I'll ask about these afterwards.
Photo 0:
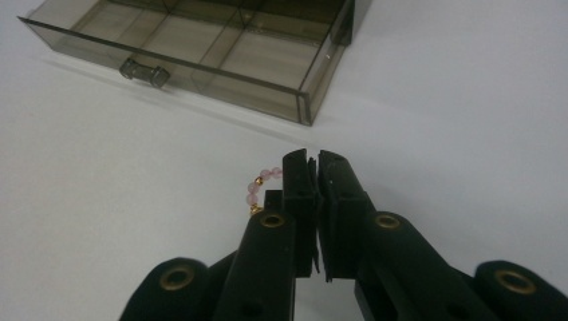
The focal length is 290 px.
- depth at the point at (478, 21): 20.0 cm.
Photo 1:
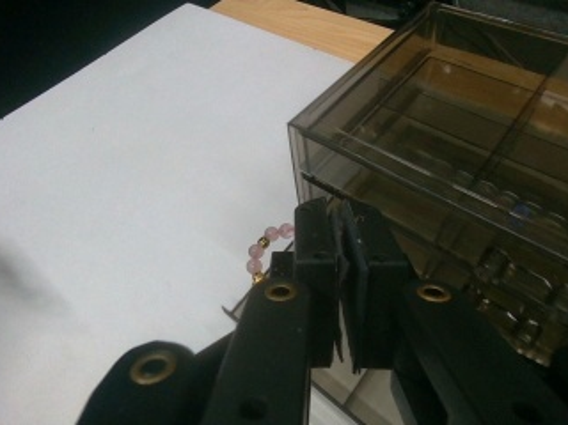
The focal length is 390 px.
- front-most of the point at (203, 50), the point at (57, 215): The point at (57, 215).
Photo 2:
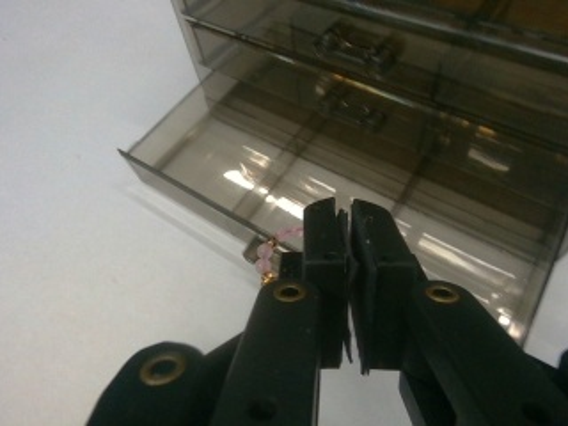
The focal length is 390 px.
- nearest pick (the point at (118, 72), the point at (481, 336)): The point at (481, 336).
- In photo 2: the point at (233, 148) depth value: 25.5 cm.
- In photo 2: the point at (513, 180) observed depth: 16.3 cm.
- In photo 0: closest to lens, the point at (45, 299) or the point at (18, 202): The point at (45, 299).
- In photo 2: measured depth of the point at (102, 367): 19.1 cm.
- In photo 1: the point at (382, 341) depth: 7.8 cm.
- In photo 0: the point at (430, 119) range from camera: 16.9 cm.
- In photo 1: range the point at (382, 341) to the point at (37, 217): 31.5 cm.
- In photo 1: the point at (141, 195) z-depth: 30.6 cm.
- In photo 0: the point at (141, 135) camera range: 18.8 cm.
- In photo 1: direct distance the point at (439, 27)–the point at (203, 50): 25.6 cm.
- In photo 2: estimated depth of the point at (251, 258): 19.3 cm.
